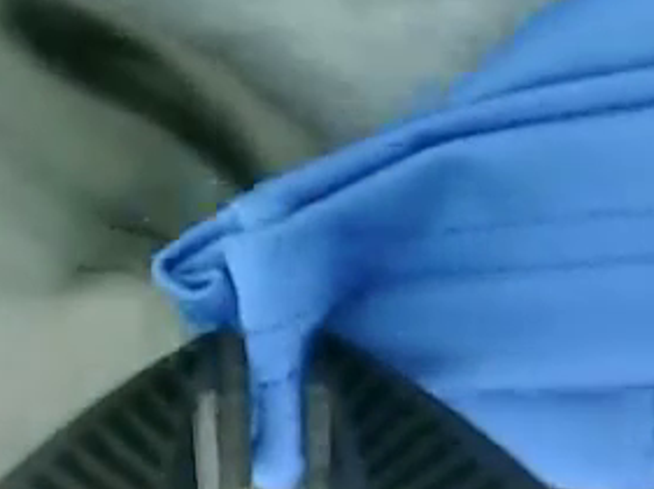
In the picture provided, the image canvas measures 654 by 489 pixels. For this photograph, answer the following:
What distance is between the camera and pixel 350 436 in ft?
0.366

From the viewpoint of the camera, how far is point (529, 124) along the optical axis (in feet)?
0.372

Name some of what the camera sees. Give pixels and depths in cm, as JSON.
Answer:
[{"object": "garment", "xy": [3, 257], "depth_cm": 11.9}]

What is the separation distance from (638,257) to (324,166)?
3.7 centimetres

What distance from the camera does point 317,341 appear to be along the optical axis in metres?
0.128

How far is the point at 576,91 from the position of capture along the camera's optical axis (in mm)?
112

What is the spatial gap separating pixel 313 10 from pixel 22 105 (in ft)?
0.111

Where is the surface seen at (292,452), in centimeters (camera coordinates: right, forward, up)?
(-0.4, 12.8, -2.5)

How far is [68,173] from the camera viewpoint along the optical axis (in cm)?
11.5

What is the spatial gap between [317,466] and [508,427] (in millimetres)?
24

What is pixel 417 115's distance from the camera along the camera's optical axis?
0.391ft

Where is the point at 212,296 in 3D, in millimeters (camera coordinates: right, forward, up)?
(-13, 122, -6)

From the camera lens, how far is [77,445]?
4.18 inches

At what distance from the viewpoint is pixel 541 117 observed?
0.113 metres
